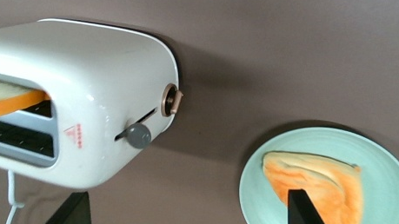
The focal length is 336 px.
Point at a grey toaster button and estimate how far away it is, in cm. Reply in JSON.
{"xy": [137, 134], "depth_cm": 29.0}
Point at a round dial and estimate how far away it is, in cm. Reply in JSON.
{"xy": [169, 101], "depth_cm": 38.7}
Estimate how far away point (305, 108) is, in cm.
38.8
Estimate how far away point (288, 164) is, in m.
0.384
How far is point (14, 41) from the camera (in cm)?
32.3
